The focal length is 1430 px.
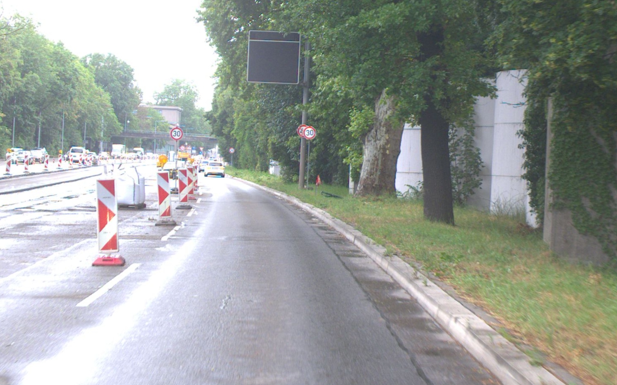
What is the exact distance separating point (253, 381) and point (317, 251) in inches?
545

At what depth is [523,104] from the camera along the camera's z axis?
40.8m

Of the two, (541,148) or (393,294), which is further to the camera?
(541,148)

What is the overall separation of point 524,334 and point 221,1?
56.7m

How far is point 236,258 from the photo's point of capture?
21642mm

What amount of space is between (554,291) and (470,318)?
114 inches

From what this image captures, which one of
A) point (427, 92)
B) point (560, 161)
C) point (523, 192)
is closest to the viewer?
point (560, 161)

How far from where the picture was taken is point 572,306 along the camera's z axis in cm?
1305

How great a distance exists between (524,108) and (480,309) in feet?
91.2

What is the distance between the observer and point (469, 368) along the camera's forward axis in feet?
34.4

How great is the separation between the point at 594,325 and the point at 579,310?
43.8 inches

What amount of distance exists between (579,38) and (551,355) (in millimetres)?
10268

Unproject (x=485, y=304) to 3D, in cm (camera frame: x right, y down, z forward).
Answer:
(173, 109, 1399)

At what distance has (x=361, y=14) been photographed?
1223 inches

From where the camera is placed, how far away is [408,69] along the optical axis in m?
30.5

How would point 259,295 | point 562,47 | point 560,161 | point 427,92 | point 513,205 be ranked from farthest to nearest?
point 513,205 → point 427,92 → point 560,161 → point 562,47 → point 259,295

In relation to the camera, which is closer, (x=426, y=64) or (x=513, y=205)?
(x=426, y=64)

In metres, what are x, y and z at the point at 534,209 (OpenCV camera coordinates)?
(5.86, 0.45, 37.22)

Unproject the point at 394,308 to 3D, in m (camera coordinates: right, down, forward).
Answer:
(0.89, 1.18, 14.74)

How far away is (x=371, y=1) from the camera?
31.4 meters

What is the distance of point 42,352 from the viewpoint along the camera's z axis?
11.0 meters

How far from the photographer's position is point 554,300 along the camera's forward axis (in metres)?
13.9
